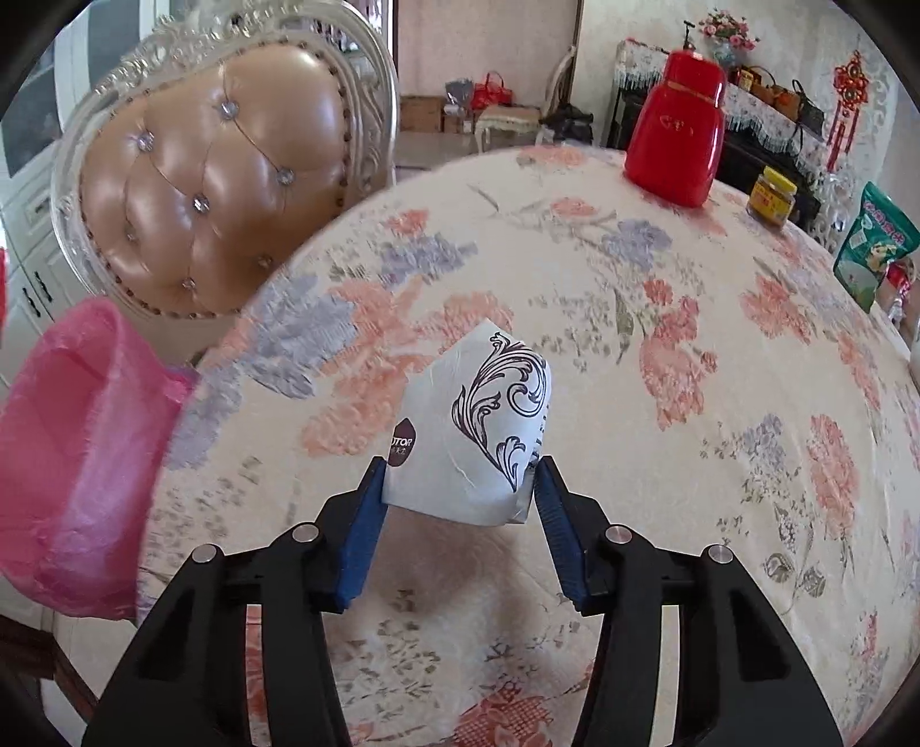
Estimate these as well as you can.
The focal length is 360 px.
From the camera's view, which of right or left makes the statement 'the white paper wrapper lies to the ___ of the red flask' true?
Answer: left
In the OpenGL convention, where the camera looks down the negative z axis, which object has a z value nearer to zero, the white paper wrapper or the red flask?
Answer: the white paper wrapper
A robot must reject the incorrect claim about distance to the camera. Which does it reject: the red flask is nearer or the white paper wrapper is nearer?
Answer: the red flask is nearer
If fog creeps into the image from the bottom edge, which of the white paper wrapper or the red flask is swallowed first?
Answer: the white paper wrapper
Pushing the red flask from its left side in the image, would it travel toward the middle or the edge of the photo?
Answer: the edge
